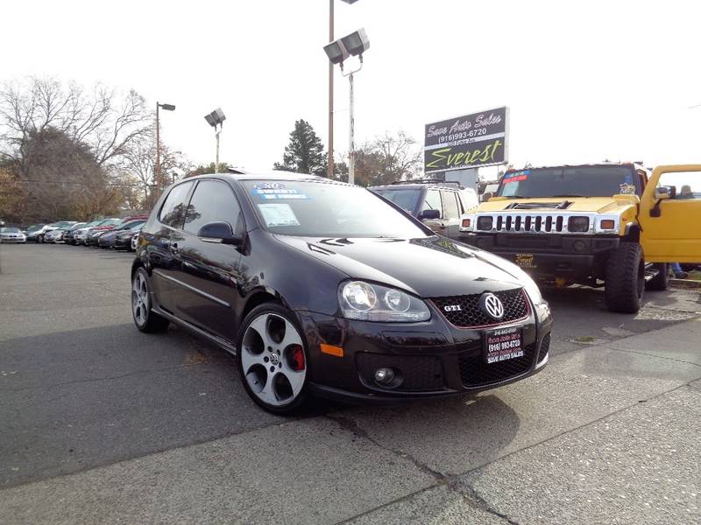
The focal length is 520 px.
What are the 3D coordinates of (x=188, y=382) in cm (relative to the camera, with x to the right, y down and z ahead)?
(-120, 89, 388)

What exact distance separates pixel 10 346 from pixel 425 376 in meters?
4.17

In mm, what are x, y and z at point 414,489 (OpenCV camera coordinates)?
(292, 1046, 2408)

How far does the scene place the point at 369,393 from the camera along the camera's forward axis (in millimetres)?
2832

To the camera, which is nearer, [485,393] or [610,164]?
[485,393]

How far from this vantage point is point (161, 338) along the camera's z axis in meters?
5.25

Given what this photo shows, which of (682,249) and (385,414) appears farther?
(682,249)

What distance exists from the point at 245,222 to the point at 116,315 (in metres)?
3.61

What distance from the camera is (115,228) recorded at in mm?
27922

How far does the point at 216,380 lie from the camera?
3.94 m

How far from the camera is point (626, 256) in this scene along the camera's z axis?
251 inches

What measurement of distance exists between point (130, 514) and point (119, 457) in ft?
1.89

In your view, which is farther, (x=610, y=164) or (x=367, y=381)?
(x=610, y=164)

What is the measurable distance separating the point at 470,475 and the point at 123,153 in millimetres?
60057

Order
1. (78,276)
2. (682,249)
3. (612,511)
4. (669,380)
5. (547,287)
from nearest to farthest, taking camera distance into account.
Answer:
(612,511)
(669,380)
(682,249)
(547,287)
(78,276)

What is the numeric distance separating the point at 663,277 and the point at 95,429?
8934mm

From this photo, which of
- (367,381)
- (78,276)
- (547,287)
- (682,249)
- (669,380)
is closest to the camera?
(367,381)

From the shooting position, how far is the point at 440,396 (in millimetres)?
2850

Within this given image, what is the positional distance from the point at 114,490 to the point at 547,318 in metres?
2.67

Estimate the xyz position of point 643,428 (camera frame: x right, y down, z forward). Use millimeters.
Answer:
(1742, 987, 3111)

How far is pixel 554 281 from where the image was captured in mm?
7262

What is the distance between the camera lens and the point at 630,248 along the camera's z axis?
6449 millimetres

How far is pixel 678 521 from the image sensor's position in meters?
2.17
